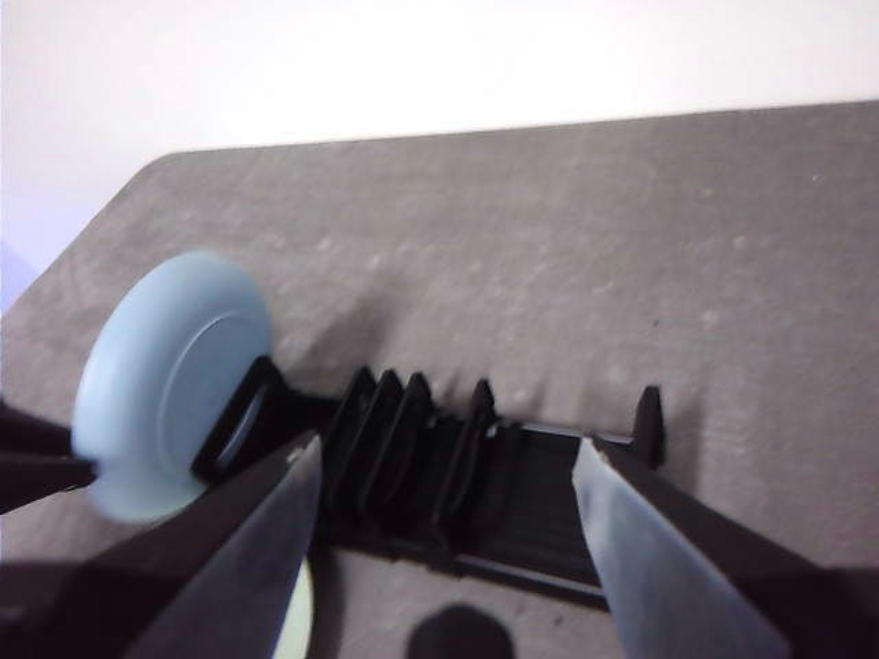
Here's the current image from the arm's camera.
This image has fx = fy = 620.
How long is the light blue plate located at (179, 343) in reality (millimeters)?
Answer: around 182 millimeters
